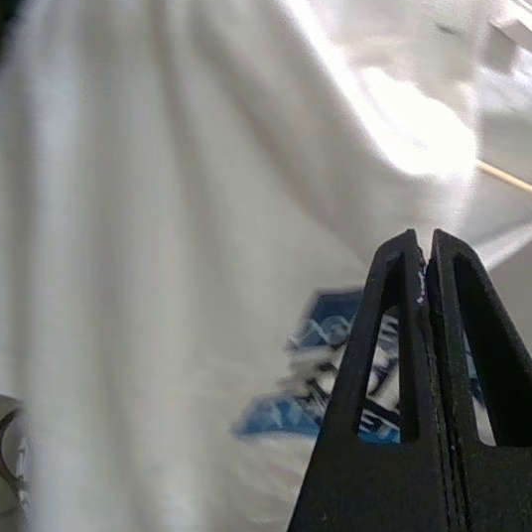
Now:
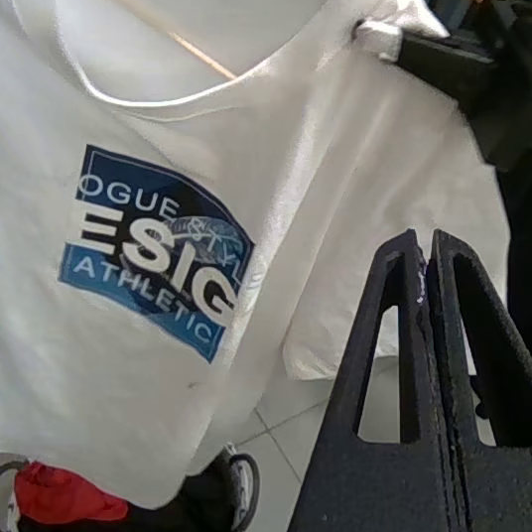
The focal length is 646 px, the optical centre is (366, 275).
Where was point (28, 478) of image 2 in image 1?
hidden
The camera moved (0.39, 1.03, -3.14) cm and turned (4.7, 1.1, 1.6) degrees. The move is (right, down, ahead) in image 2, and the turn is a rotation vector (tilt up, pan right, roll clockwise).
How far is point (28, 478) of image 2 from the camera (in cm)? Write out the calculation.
In image 1: hidden, so can't triangulate
Estimated depth ≈ 104.4 cm
